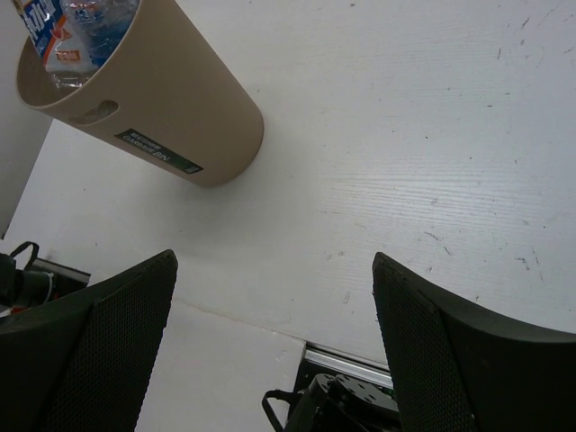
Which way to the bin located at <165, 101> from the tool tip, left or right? left
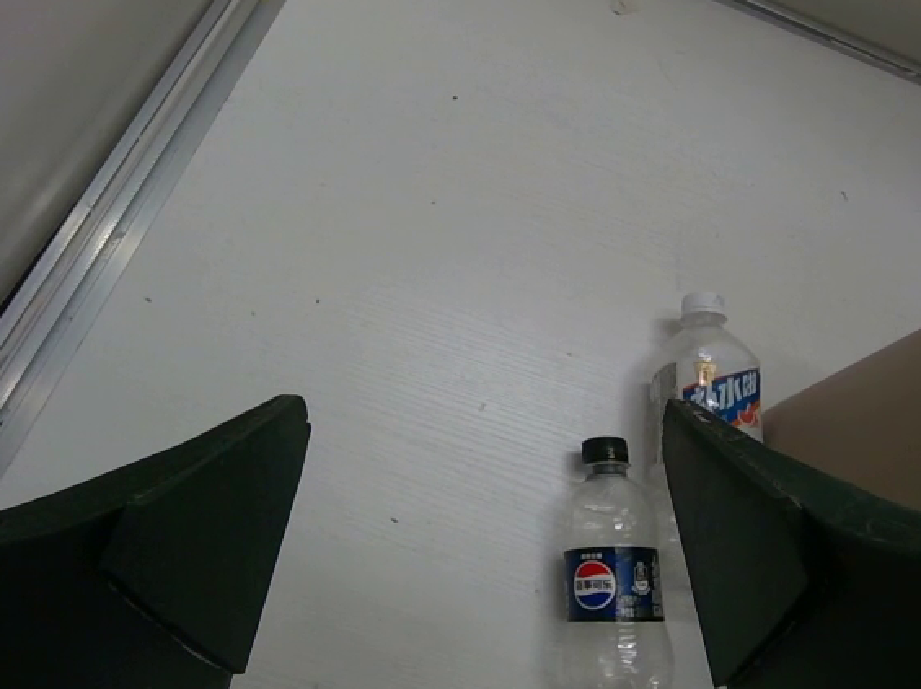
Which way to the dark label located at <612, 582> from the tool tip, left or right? right
